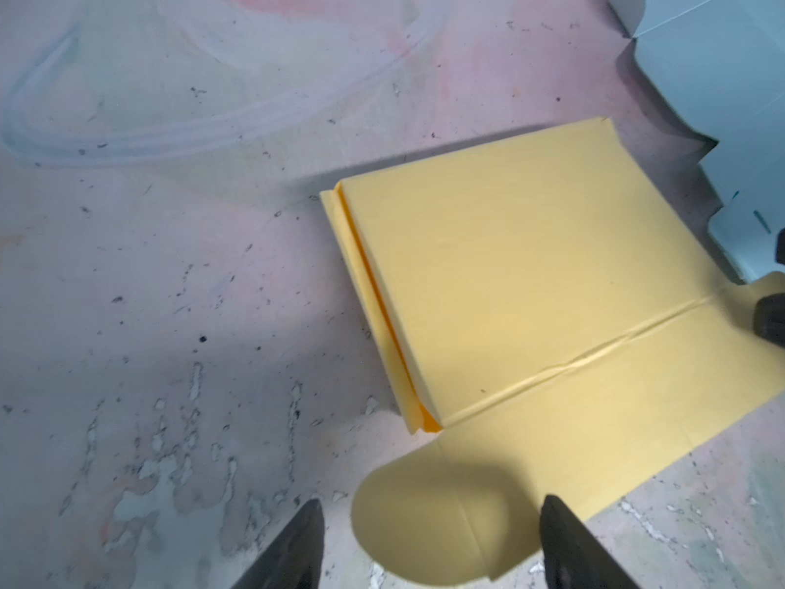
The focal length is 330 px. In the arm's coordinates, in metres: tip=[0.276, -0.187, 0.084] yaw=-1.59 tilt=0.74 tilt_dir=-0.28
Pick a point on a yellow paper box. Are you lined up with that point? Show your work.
Yellow paper box: pixel (565, 338)
Going straight down, the gripper lands at: (425, 512)
Error right in the picture: about 0.055 m
Error up in the picture: about 0.050 m
Picture right, in the arm's axes = (cos(yaw), sin(yaw)) = (cos(-1.59), sin(-1.59)) = (-0.019, -1.000)
Picture up, in the arm's axes = (-sin(yaw), cos(yaw)) = (1.000, -0.019)
Move = error right * picture right + error up * picture up = 0.055 * (-0.019, -1.000) + 0.050 * (1.000, -0.019) = (0.049, -0.056) m
New position = tip + move = (0.276, -0.187) + (0.049, -0.056) = (0.325, -0.243) m
Distance to move = sqrt(0.049^2 + (-0.056)^2) = 0.074 m
Lined up (within 0.02 m)? 0.074 >= 0.02, so no
